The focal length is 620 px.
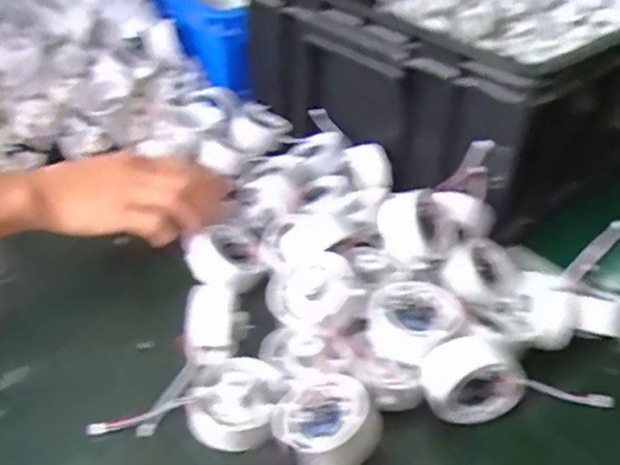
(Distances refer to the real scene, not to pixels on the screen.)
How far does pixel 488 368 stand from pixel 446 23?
47.2cm

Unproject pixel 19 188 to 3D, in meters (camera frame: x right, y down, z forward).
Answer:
(-0.219, -0.033, 0.465)

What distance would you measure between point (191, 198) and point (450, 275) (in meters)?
0.207

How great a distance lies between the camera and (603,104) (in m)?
0.536

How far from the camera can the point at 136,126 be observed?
0.659m

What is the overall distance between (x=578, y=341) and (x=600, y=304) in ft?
0.108

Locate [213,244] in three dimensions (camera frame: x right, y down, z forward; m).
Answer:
(-0.073, 0.009, 0.467)

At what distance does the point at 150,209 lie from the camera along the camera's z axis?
469 mm

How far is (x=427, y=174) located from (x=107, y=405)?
319 millimetres

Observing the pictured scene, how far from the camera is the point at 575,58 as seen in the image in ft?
1.449

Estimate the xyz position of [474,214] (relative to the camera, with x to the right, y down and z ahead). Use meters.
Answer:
(0.130, -0.014, 0.486)

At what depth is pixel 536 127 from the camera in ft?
1.502

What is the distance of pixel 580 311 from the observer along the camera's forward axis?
415 millimetres

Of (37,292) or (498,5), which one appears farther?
(498,5)

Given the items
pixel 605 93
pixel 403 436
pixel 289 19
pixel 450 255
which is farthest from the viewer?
pixel 289 19

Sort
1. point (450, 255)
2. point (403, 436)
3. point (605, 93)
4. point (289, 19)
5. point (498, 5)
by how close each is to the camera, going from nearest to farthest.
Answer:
point (403, 436) → point (450, 255) → point (605, 93) → point (289, 19) → point (498, 5)

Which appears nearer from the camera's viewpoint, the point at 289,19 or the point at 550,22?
the point at 289,19

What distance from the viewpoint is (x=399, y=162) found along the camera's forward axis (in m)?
0.560

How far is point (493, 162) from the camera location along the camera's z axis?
1.591 ft

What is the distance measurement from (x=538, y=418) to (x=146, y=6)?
0.574 metres

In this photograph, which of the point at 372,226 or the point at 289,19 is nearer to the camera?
the point at 372,226

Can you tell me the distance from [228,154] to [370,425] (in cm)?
33.0

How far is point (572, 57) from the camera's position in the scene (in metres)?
0.441
